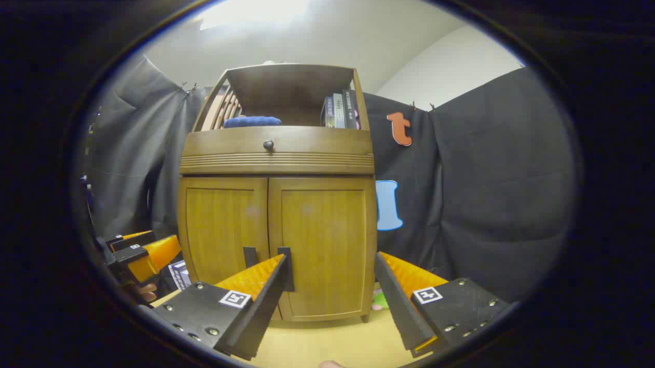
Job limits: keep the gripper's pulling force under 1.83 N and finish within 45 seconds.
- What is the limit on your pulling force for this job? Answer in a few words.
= Under 1.83 N
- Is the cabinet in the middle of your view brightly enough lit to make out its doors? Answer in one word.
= Yes
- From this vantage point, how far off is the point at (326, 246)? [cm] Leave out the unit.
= 38.5
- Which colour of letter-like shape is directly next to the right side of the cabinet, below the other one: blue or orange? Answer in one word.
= Blue
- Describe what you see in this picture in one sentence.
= A wooden cabinet with two closed doors, a drawer and an open shelf on top stands in front of dark curtains, with the gripper's black and orange jaws in the foreground.
